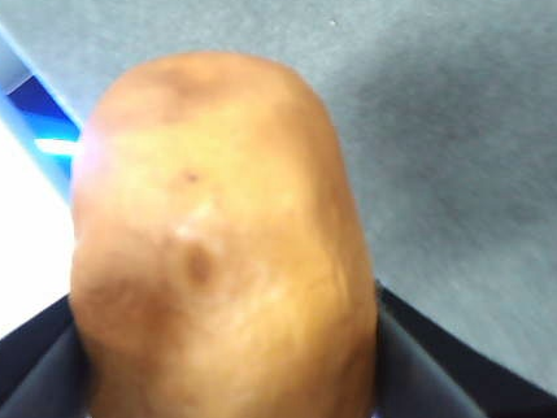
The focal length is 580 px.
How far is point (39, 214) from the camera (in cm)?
25.1
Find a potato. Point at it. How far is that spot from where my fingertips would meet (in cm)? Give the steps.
Where the fingertips would meet: at (244, 316), depth ≈ 12.3 cm
Potato: at (225, 308), depth ≈ 8.4 cm
Ahead = object depth − fingertip depth = 8.4 − 12.3 = -3.9 cm
Right of the fingertips ≈ -0.3 cm
Down from the fingertips ≈ -1.1 cm
Straight-line distance = √(ahead² + right² + down²) = √((-3.9)² + (-0.3)² + (-1.1)²) = 4.1 cm
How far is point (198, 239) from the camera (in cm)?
8.4
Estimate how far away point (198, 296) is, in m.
0.08
